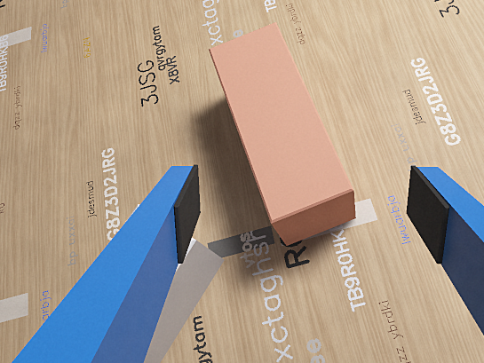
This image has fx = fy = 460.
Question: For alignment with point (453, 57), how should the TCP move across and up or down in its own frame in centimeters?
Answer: 11.3 right; 2.3 up

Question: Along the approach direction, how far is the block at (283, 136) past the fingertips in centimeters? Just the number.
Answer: 10.0

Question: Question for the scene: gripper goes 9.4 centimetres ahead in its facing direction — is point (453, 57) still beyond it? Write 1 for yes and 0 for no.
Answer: 1

